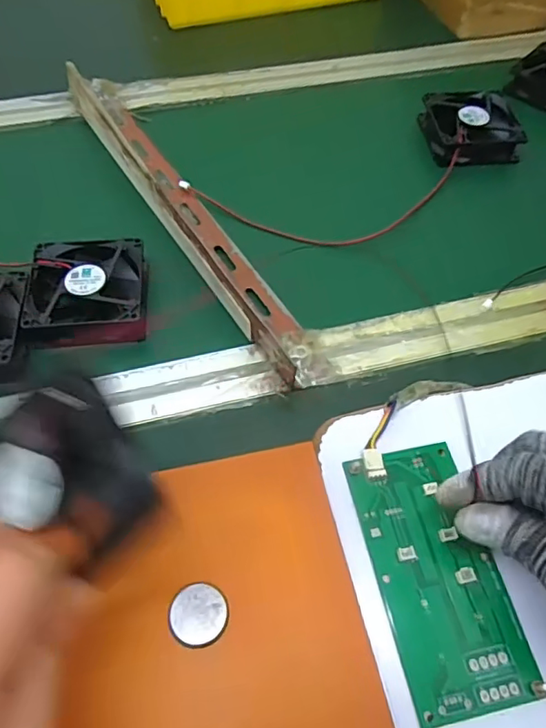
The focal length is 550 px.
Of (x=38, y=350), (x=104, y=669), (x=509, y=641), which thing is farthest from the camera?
(x=38, y=350)

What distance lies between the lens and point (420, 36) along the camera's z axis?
0.731 m

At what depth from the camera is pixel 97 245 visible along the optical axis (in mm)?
416

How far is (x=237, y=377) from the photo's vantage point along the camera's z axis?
1.247ft

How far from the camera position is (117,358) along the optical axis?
42.4cm

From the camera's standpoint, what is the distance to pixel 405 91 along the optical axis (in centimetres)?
55.6

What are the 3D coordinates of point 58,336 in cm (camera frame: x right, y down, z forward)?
(-15.4, -2.0, 39.6)

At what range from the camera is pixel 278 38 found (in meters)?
0.718

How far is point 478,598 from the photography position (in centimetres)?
28.6

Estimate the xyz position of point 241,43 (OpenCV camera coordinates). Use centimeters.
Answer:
(-4.0, -41.2, 70.6)

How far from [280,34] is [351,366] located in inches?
21.54

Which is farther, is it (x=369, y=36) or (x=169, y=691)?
(x=369, y=36)

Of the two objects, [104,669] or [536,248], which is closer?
[104,669]

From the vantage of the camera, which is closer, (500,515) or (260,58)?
(500,515)

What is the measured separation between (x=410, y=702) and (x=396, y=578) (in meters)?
0.056

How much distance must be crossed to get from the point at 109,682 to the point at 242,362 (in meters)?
0.205

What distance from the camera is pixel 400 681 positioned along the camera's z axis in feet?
0.877

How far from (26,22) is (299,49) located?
0.418 m

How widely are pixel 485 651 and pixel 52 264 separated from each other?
1.206ft

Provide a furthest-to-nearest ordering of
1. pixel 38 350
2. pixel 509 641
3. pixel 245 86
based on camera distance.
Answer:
pixel 245 86
pixel 38 350
pixel 509 641

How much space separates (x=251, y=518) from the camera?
0.304 meters

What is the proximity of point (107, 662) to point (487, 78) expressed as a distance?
61.1 cm

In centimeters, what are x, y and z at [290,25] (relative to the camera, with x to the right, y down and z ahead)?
(2.3, -43.9, 71.2)
